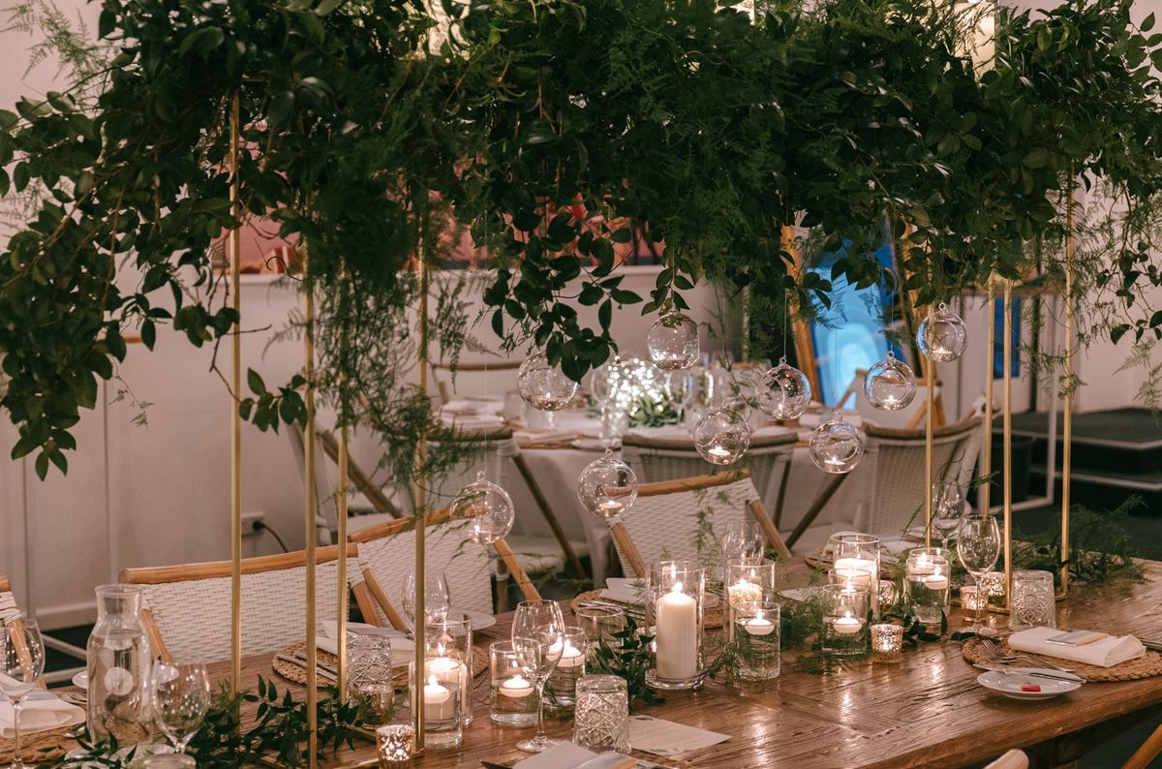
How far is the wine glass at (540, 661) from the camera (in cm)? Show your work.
Edges: (537, 599), (537, 753)
Actual size ≈ 23.8 cm
Apparent size = 753 − 599 = 154 px
Focal length ≈ 1350 px
Depth = focal length × actual size ÷ apparent size = 1350 × 23.8 ÷ 154 = 208.6 cm
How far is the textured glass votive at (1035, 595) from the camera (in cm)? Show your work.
Edges: (1033, 569), (1033, 627)
Actual size ≈ 11.5 cm
Apparent size = 627 − 569 = 58 px
Depth = focal length × actual size ÷ apparent size = 1350 × 11.5 ÷ 58 = 267.7 cm
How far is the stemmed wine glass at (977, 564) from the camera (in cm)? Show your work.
Edges: (979, 514), (979, 623)
Actual size ≈ 22.7 cm
Apparent size = 623 − 514 = 109 px
Depth = focal length × actual size ÷ apparent size = 1350 × 22.7 ÷ 109 = 281.1 cm
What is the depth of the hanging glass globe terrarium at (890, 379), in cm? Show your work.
Edges: (891, 354), (891, 411)
Actual size ≈ 11.0 cm
Apparent size = 411 − 354 = 57 px
Depth = focal length × actual size ÷ apparent size = 1350 × 11.0 ÷ 57 = 260.5 cm
